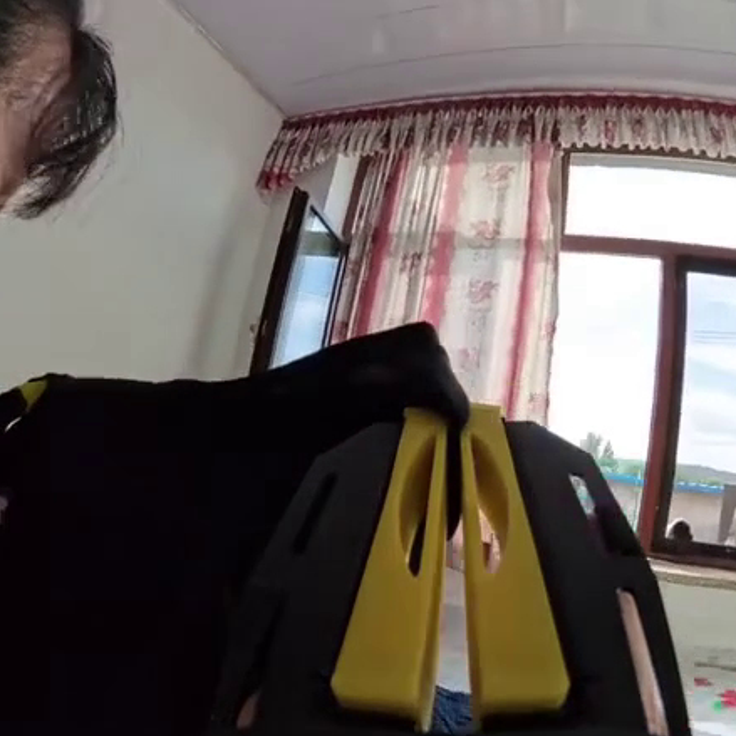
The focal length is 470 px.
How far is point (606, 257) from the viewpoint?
2.05 meters

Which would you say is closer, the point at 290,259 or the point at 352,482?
the point at 352,482

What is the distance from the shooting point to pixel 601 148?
2.04 meters

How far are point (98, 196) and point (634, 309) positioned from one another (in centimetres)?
242.8

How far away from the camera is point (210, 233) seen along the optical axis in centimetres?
242.9

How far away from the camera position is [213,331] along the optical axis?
100.45 inches

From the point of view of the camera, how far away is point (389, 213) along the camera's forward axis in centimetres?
244.6

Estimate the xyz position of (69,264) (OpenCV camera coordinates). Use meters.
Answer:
(-1.243, -0.450, 1.753)

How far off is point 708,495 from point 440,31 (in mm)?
2468

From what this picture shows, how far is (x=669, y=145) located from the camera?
73.19 inches

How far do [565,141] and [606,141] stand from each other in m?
0.20

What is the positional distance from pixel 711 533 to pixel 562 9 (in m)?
2.41

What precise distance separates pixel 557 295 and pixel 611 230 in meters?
0.46

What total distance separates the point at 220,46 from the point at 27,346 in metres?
1.79

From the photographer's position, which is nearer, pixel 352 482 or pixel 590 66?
pixel 352 482

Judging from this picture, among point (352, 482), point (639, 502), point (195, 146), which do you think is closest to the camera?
point (352, 482)

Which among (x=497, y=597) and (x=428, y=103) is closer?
(x=497, y=597)

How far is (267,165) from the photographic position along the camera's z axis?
2.70m

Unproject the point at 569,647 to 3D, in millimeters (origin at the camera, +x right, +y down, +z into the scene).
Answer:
(29, 40, 56)

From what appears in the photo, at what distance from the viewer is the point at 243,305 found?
2.73 metres

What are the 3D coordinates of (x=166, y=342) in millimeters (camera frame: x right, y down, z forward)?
(-1012, -141, 2278)

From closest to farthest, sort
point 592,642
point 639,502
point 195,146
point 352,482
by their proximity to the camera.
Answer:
point 592,642 < point 352,482 < point 639,502 < point 195,146

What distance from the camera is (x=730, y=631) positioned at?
138.6cm
